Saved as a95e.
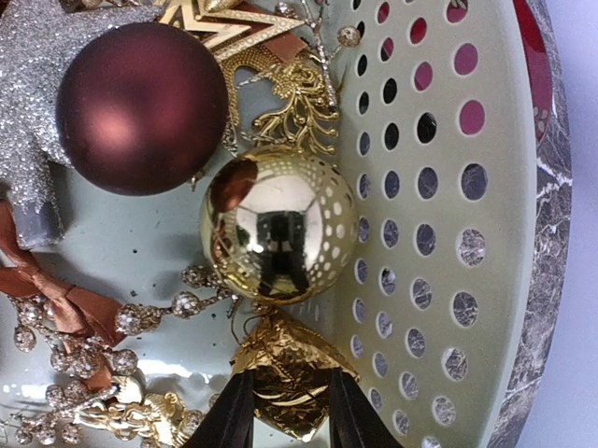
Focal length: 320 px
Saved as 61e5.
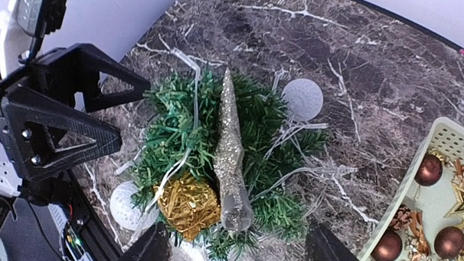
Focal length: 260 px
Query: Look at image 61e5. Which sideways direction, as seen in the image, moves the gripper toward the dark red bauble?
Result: right
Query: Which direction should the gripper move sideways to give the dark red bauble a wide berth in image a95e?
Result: right
